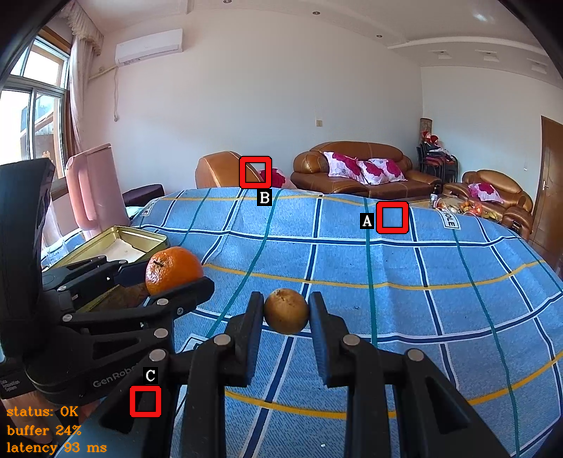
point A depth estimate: 1.0 feet.
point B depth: 4.2 feet.
